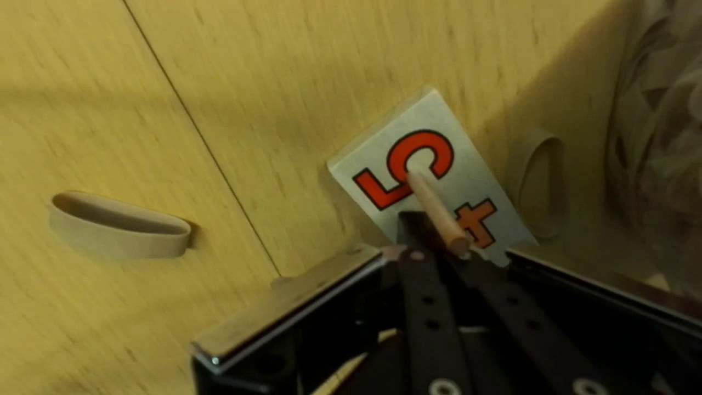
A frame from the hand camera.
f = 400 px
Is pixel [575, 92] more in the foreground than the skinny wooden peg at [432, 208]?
No
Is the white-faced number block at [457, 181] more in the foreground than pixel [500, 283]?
No
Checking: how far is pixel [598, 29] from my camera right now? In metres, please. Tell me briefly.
The distance from the camera to pixel [598, 29] is 0.158m.
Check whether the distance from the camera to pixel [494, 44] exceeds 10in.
No
